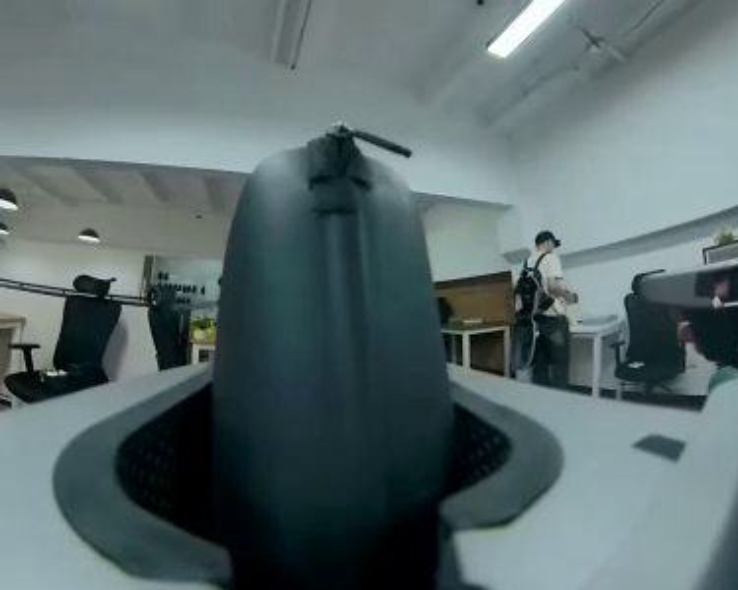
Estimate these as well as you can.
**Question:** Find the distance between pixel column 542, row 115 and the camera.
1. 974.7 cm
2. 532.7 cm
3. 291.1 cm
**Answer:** 3

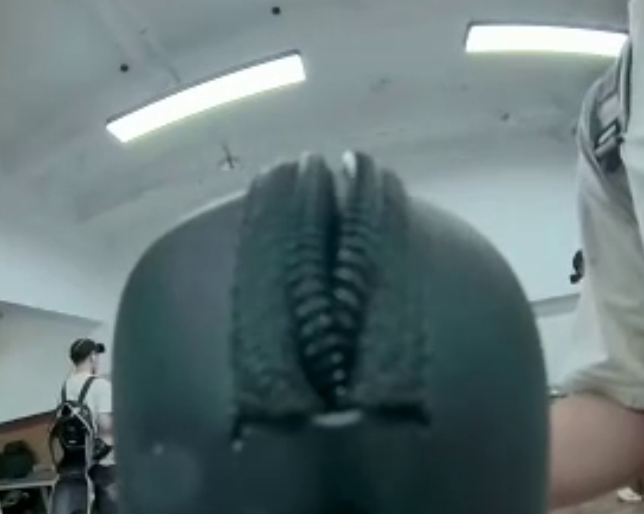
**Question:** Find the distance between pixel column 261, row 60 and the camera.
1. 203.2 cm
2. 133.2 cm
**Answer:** 1

